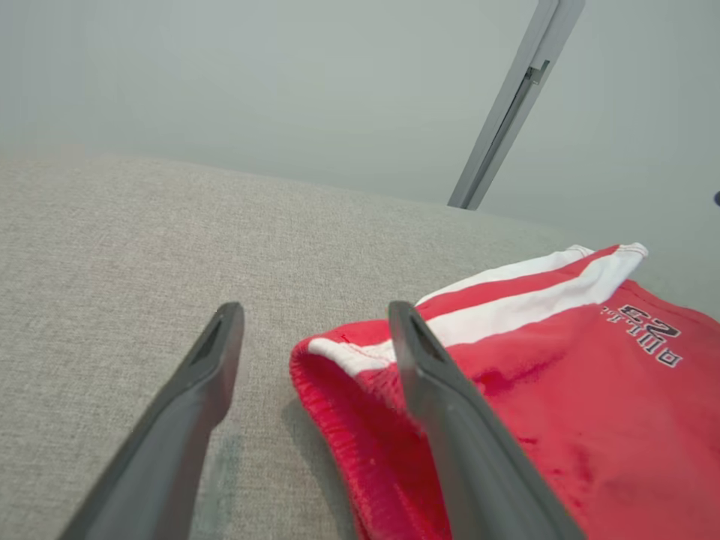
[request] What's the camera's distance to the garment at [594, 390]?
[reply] Close to 20.2 centimeters.
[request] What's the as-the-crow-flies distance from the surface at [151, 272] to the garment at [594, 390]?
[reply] Looks like 25.0 centimeters.
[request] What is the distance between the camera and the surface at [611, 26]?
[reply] Maybe 58.1 centimeters.
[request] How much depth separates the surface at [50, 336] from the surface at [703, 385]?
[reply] About 7.1 centimeters further away.
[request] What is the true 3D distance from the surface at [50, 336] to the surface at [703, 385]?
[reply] Around 35.0 centimeters, point to point.
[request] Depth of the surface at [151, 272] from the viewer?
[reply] 19.8 centimeters or so.
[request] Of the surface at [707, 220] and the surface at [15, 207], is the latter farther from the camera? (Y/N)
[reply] N.
